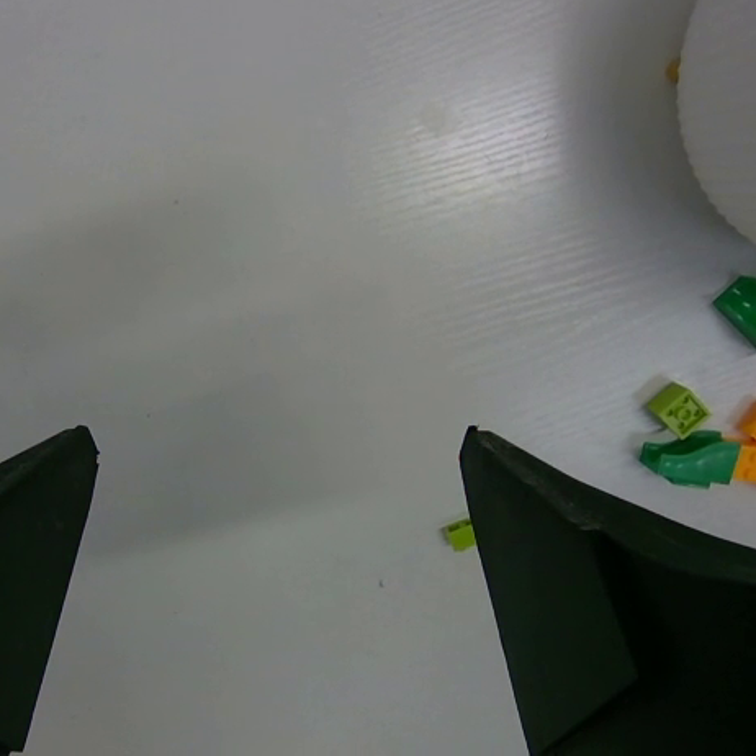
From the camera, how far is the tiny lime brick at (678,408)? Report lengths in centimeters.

The camera depth at the tiny lime brick at (678,408) is 26.7 centimetres.

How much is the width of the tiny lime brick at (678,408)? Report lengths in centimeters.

The tiny lime brick at (678,408) measures 2.1 centimetres across.

